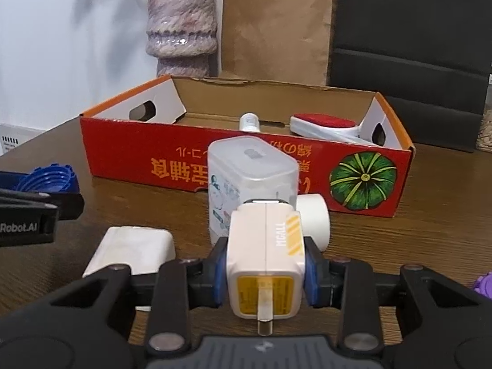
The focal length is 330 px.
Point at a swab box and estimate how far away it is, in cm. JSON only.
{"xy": [249, 183], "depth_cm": 18.3}
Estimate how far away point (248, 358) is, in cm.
5.2
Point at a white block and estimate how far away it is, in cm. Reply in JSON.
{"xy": [131, 247], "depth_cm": 19.7}
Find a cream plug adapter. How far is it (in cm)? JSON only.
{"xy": [265, 263], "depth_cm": 11.8}
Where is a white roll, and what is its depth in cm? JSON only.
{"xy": [316, 217], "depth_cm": 22.5}
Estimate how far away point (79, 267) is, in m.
0.212
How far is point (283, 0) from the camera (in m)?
0.508
